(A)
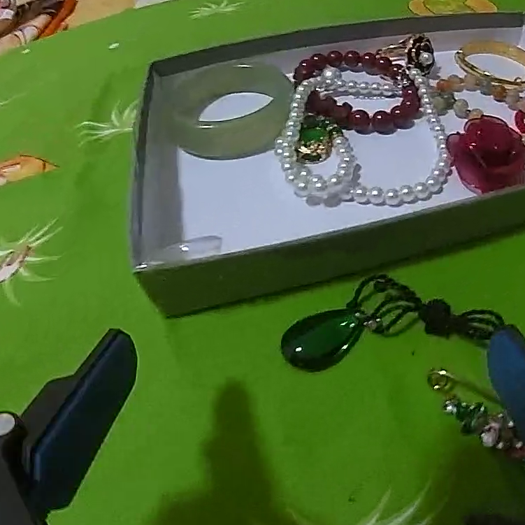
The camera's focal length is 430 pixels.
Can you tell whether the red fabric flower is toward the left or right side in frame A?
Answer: right
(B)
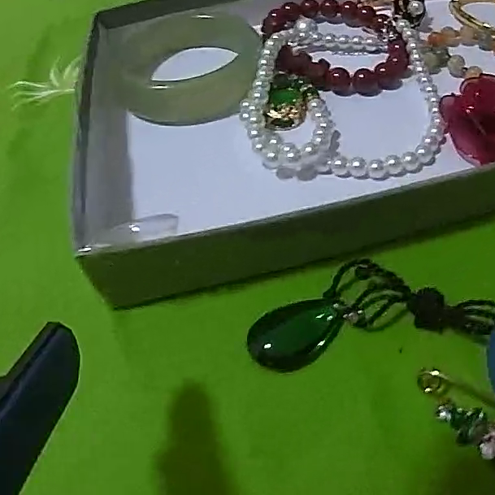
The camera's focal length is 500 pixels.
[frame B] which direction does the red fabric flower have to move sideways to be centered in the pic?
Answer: left
